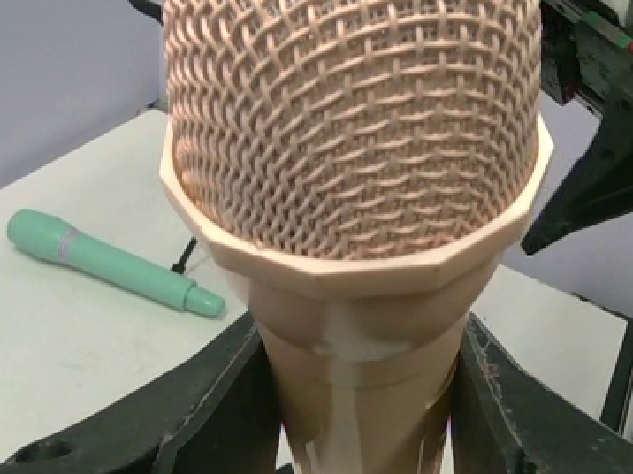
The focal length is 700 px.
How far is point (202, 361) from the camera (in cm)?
10.9
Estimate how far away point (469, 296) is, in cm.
9.2
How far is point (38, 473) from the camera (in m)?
0.061
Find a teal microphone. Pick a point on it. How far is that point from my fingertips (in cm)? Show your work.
Where the fingertips would meet: at (365, 323), depth ≈ 14.9 cm
Teal microphone: at (45, 236), depth ≈ 69.7 cm
Forward = object depth - fingertip depth = 69.7 - 14.9 = 54.8 cm
Right of the fingertips ≈ -34.1 cm
Down from the fingertips ≈ -2.4 cm
Total distance = sqrt(forward^2 + right^2 + down^2) = sqrt(54.8^2 + (-34.1)^2 + (-2.4)^2) = 64.6 cm
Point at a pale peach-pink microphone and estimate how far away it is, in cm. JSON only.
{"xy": [354, 163], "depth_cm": 7.3}
